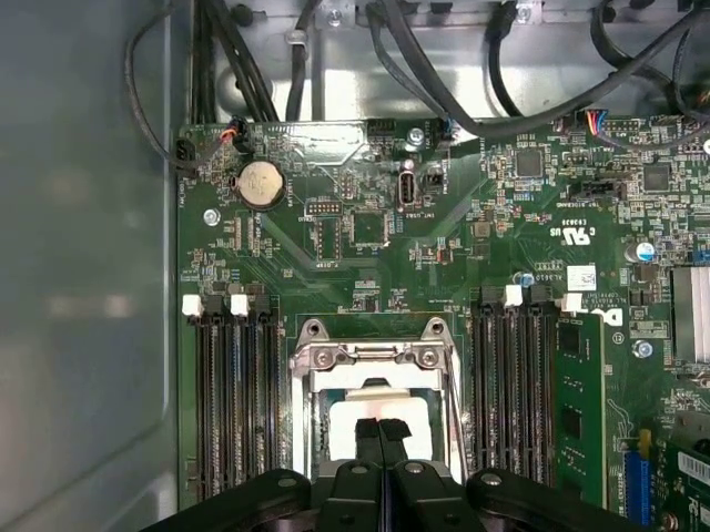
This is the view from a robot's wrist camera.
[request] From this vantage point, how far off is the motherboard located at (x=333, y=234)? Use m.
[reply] 0.202 m
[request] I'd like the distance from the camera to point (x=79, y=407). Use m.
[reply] 0.135 m
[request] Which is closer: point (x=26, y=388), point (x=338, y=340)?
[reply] Point (x=26, y=388)
